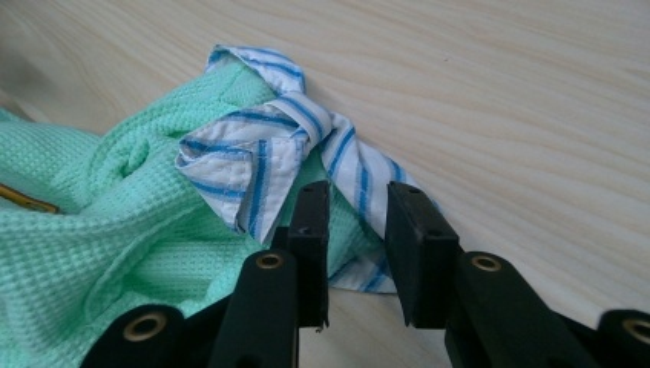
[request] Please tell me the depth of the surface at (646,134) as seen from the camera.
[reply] 0.145 m
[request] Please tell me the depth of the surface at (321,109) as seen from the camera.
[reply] 0.142 m
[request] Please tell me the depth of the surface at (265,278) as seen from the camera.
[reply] 0.065 m
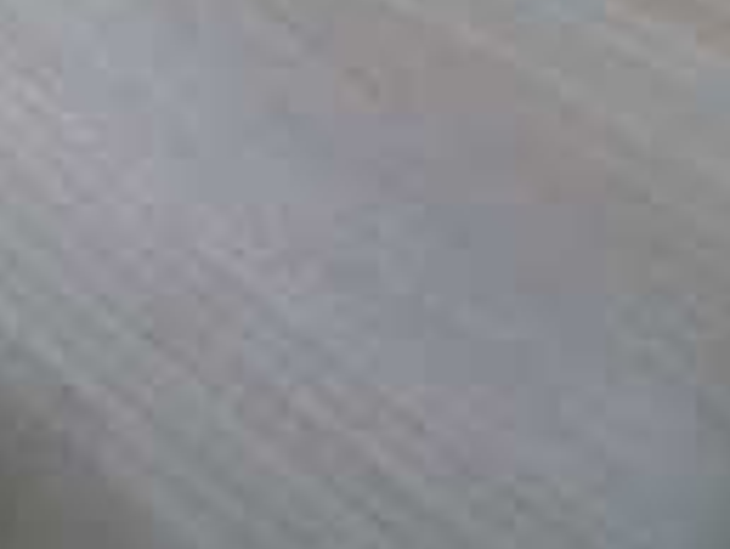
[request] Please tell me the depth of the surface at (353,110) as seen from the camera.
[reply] 0.124 m
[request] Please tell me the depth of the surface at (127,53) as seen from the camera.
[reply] 0.125 m
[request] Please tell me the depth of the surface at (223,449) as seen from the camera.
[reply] 0.107 m
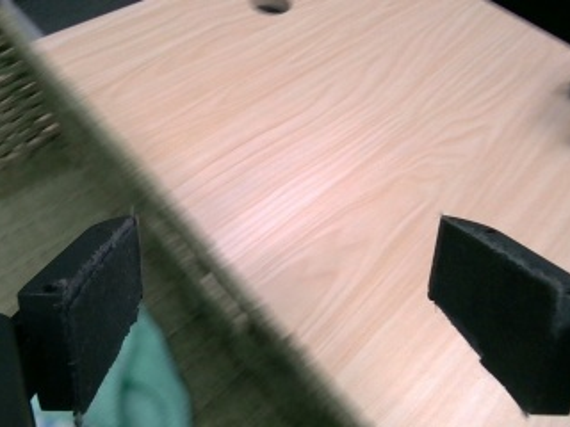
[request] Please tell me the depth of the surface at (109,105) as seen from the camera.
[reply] 0.335 m
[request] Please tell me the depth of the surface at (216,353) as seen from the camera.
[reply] 0.241 m
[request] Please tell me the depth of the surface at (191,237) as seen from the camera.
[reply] 0.154 m
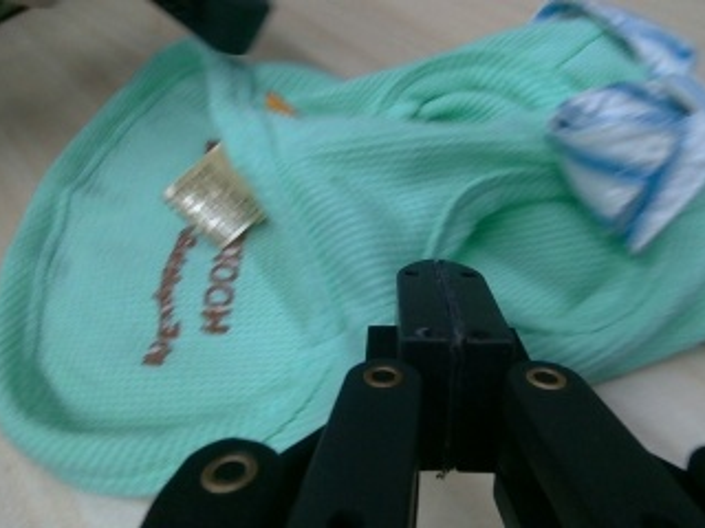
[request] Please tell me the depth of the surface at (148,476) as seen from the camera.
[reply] 0.118 m
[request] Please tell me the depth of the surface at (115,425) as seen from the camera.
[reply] 0.148 m
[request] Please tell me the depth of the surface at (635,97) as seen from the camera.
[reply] 0.107 m
